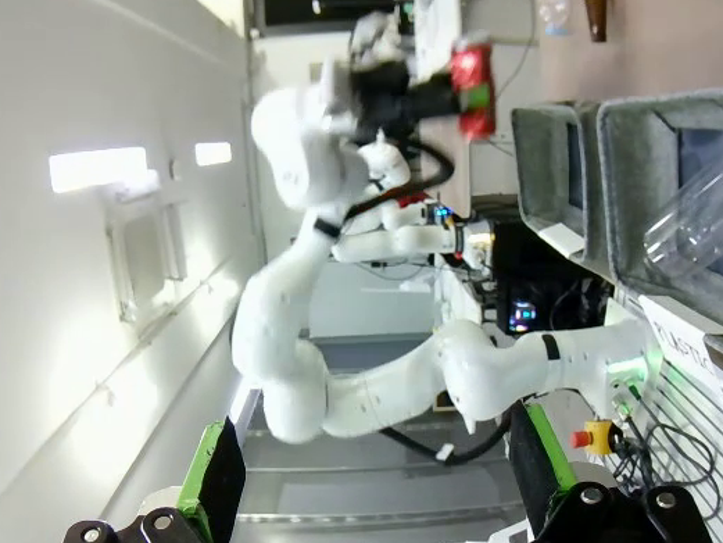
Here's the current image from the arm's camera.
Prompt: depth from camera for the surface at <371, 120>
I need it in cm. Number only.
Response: 64.6

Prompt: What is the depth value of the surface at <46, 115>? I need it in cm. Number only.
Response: 208.4

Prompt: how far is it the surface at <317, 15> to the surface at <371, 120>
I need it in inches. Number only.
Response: 219.0

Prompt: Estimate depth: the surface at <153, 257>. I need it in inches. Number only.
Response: 127.3

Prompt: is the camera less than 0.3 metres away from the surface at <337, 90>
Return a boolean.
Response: False

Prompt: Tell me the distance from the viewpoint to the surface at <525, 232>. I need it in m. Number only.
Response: 2.026

